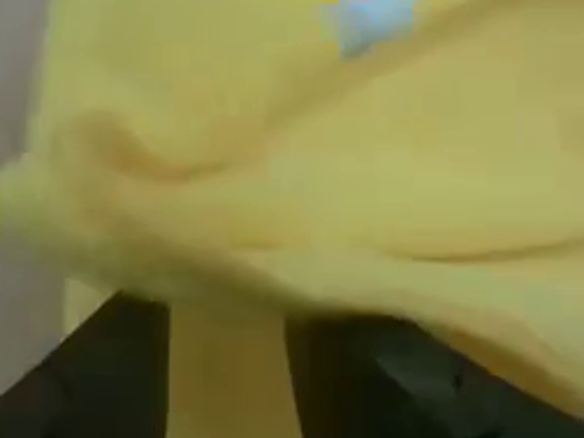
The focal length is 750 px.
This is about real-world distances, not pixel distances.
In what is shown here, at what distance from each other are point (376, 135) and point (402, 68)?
20 mm

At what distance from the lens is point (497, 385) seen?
0.076 meters

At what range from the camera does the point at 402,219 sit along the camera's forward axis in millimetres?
123

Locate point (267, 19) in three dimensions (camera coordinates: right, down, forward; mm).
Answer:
(-6, -44, 164)

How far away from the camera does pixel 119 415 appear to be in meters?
0.066

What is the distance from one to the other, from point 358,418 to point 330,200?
45 mm

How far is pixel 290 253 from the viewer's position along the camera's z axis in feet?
0.353

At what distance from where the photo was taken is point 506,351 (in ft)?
0.352

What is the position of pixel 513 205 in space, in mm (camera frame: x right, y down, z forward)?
(36, -3, 133)

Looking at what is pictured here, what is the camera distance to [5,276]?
15.3 centimetres

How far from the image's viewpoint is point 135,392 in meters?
0.072

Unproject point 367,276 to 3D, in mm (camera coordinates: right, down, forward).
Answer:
(9, 7, 104)

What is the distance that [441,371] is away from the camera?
0.078 metres

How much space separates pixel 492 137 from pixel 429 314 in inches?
2.03

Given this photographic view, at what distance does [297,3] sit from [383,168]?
0.188 feet

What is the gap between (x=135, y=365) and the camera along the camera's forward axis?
0.246 ft

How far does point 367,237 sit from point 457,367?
0.041m

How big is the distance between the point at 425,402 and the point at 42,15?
0.526 feet
